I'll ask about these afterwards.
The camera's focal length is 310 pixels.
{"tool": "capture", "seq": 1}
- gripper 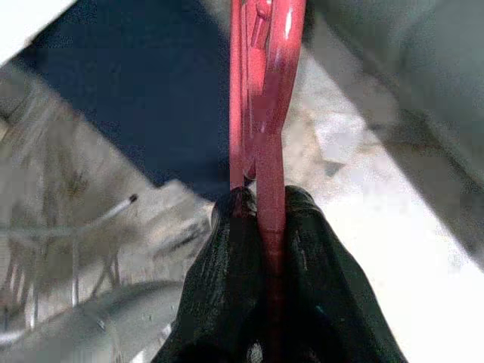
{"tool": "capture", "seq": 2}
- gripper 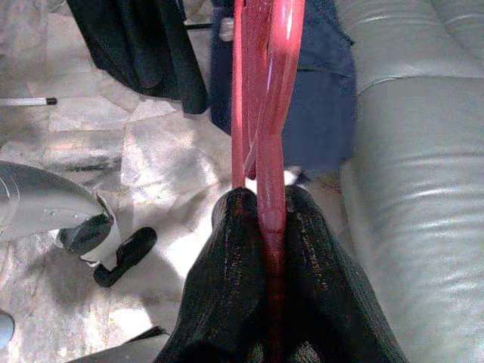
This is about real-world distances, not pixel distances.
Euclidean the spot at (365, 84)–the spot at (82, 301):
32 inches.
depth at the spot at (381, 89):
20 inches.
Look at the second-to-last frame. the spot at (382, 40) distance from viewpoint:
19 inches.
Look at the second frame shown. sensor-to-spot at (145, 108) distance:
40 inches.
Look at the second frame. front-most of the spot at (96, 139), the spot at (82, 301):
The spot at (82, 301).
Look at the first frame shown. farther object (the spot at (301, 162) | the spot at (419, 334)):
The spot at (301, 162).
